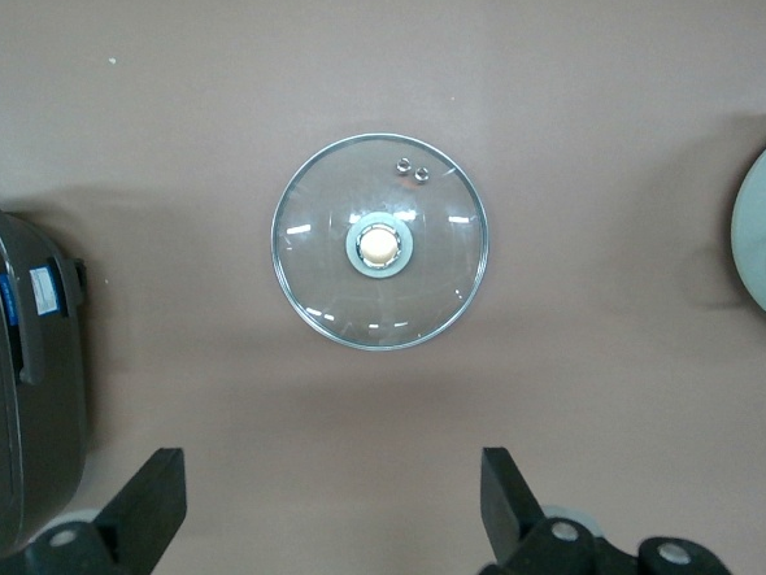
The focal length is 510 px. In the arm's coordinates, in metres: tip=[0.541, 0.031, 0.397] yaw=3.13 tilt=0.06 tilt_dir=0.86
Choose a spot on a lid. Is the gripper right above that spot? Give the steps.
Lid: pixel (381, 236)
Where the gripper would land: (371, 278)
Gap right in the picture: about 0.011 m
Gap up in the picture: about 0.045 m
Picture right, in the arm's axes = (cos(yaw), sin(yaw)) = (cos(3.13), sin(3.13)) = (-1.000, 0.012)
Picture up, in the arm's axes = (-sin(yaw), cos(yaw)) = (-0.012, -1.000)
Move = gap right * picture right + gap up * picture up = 0.011 * (-1.000, 0.012) + 0.045 * (-0.012, -1.000) = (-0.012, -0.045) m
Target = tip + move = (0.541, 0.031) + (-0.012, -0.045) = (0.529, -0.014) m
Distance to move = sqrt((-0.012)^2 + (-0.045)^2) = 0.047 m
Lined up (within 0.02 m)? 0.047 >= 0.02, so no
